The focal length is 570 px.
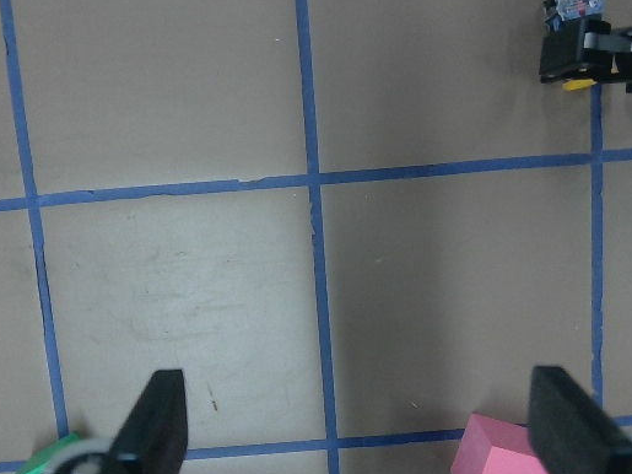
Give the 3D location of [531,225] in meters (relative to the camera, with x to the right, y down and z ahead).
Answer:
(0.182, -0.010, 0.485)

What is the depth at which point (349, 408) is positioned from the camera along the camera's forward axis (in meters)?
0.50

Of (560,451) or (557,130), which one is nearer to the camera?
(560,451)

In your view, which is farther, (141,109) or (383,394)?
(383,394)

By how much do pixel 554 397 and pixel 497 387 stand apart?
0.40 metres

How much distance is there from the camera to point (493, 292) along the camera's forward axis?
19.37 inches

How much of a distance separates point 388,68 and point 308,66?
65 mm

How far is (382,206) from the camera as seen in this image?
0.48 meters

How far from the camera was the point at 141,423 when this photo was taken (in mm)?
116

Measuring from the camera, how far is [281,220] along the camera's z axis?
482 millimetres

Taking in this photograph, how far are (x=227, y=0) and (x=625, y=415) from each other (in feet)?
1.62

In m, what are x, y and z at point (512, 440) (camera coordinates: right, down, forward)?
(0.159, 0.165, 0.464)

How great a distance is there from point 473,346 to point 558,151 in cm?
18.0

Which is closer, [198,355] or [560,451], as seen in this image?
[560,451]

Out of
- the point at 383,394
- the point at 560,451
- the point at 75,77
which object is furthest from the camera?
the point at 383,394

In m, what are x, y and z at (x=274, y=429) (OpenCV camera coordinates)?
(-0.037, 0.170, 0.506)

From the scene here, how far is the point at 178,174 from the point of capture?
476 millimetres

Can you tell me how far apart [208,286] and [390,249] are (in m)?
0.16

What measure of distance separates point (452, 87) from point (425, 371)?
0.793 feet

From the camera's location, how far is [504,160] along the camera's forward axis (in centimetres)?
47.8

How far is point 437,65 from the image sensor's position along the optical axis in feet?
1.53

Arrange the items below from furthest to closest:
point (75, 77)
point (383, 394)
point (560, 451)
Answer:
1. point (383, 394)
2. point (75, 77)
3. point (560, 451)

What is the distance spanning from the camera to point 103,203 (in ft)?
1.57
